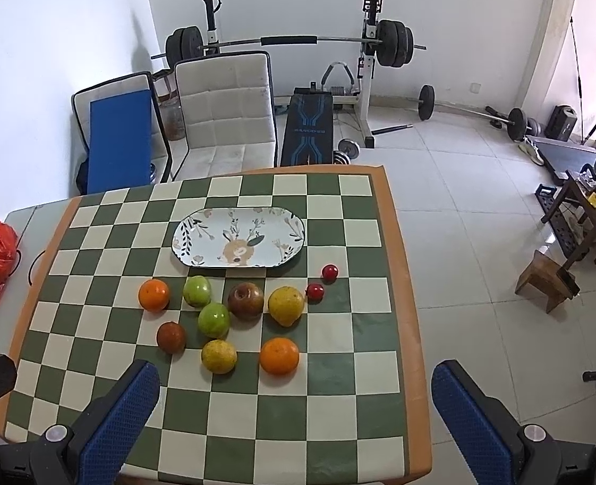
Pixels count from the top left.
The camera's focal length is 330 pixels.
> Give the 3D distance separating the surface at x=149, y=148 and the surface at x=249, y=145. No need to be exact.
~44 centimeters
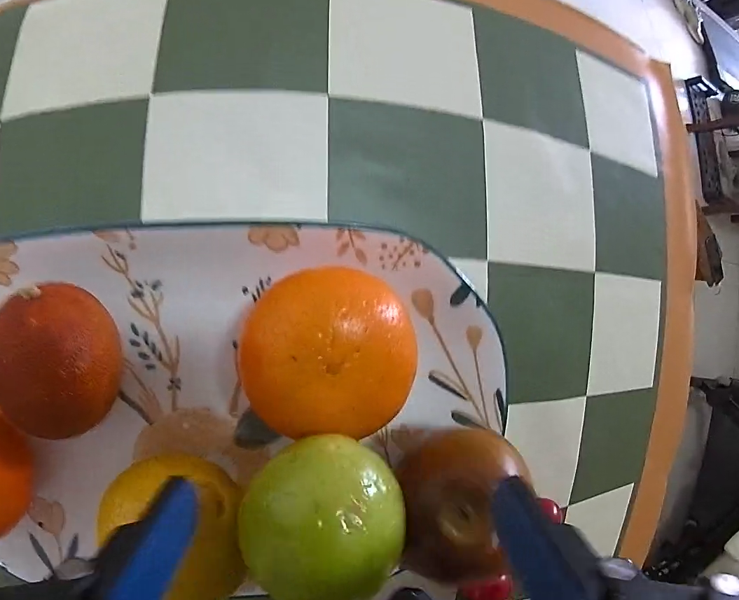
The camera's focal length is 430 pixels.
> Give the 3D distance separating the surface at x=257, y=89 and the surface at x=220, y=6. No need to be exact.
~5 centimeters
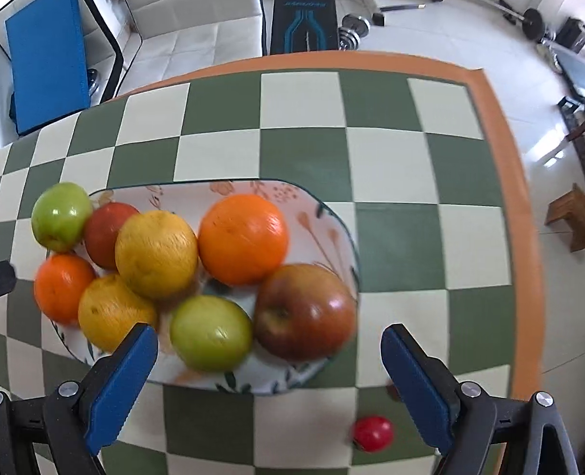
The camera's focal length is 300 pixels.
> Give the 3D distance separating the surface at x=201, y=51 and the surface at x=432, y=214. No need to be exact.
~78 centimeters
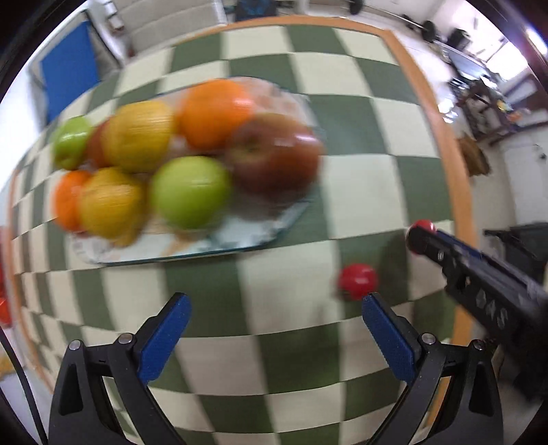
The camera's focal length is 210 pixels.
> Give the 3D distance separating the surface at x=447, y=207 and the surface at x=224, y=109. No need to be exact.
~25 centimeters
